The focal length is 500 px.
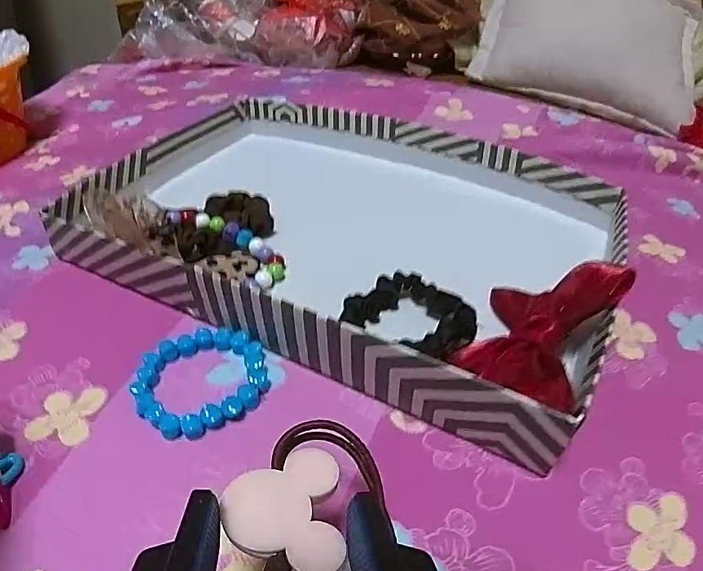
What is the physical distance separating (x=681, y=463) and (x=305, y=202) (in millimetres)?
279

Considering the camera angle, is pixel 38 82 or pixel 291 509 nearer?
pixel 291 509

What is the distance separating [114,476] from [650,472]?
230 millimetres

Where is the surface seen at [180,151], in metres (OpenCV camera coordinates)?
(-0.134, -0.114, 0.384)

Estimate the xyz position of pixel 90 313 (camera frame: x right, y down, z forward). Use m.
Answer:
(-0.147, 0.012, 0.257)

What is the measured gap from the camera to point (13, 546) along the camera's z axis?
5.65 inches

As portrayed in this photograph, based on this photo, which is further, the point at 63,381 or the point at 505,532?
the point at 63,381

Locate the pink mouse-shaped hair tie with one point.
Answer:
(286, 519)

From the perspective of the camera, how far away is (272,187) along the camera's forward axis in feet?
1.20

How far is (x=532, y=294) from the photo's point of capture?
0.26 meters

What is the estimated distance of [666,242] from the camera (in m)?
0.34

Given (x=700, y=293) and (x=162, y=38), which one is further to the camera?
(x=162, y=38)

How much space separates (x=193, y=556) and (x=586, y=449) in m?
0.17

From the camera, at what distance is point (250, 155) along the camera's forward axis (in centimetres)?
41.5

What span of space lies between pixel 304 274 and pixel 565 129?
38.9 cm

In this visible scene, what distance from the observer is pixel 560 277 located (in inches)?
11.33

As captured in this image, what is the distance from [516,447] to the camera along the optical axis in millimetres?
180

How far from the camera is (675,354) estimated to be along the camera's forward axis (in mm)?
242
